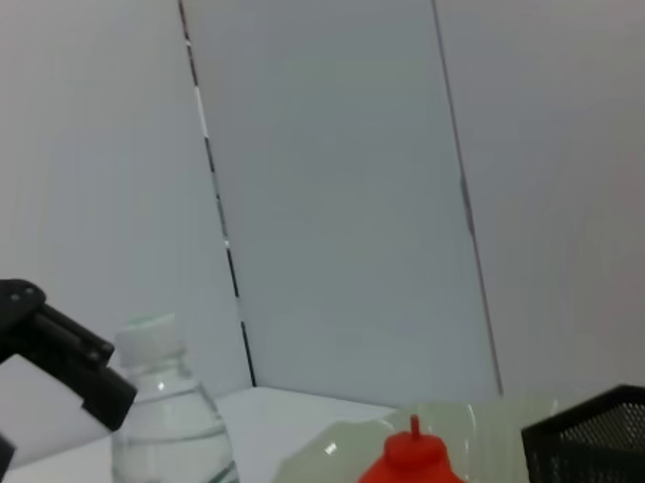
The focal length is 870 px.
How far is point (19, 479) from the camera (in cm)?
83.6
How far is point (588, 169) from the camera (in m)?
0.617
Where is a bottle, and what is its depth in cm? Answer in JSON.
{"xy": [174, 469], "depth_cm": 41.4}
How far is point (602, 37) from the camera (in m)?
0.587
